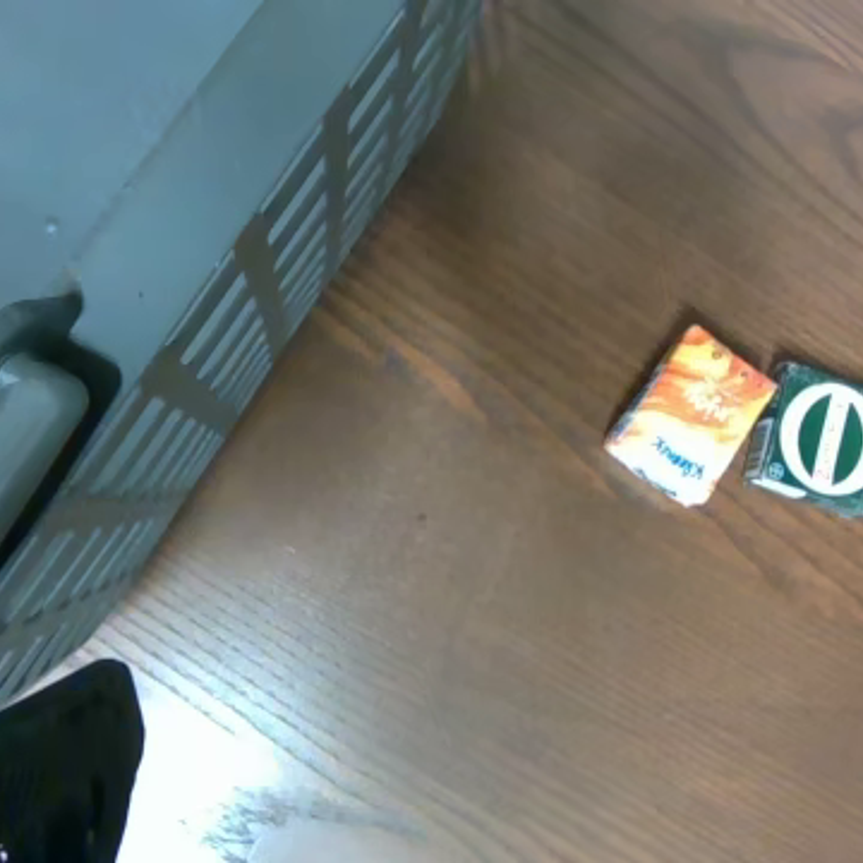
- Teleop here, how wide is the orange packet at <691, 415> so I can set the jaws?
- About 5.3 centimeters
